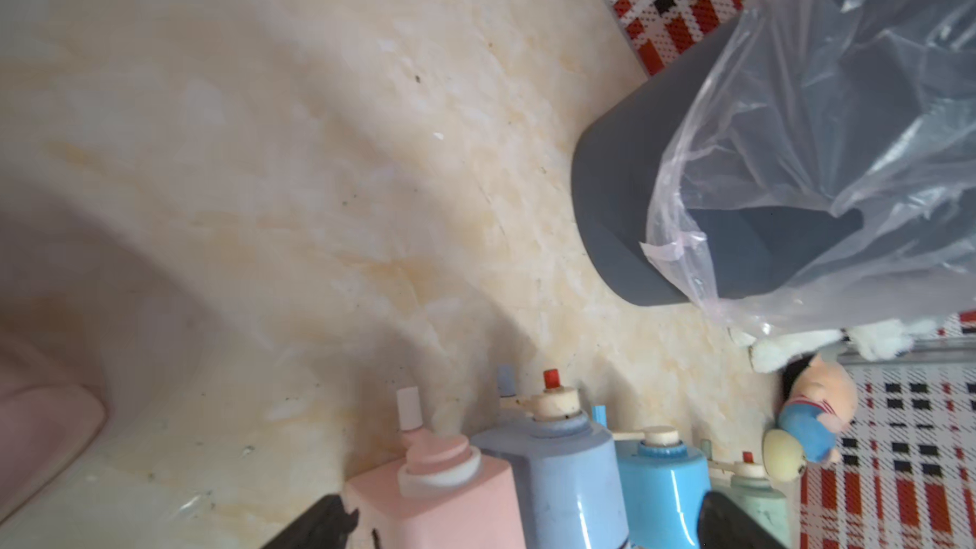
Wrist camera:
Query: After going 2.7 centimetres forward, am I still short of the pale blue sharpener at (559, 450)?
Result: yep
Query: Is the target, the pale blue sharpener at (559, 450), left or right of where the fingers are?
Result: Right, no doubt.
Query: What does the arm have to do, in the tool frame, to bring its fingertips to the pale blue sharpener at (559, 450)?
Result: Move the gripper 1.9 centimetres right, 5.1 centimetres down and 6.6 centimetres forward.
